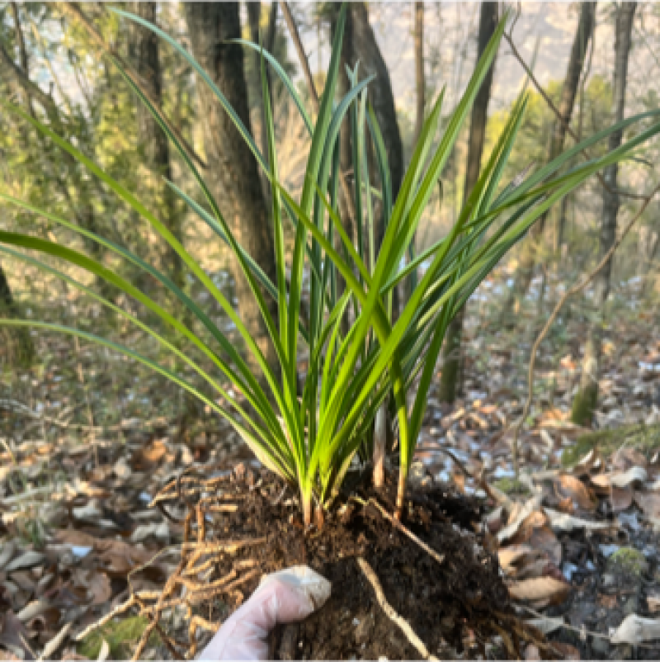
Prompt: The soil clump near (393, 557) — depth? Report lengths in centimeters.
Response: 30.9 centimeters.

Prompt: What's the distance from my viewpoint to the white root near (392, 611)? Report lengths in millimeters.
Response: 290 millimeters.

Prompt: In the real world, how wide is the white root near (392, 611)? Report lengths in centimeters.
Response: 0.4 centimeters.

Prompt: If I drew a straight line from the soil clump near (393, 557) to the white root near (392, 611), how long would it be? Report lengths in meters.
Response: 0.025 meters.

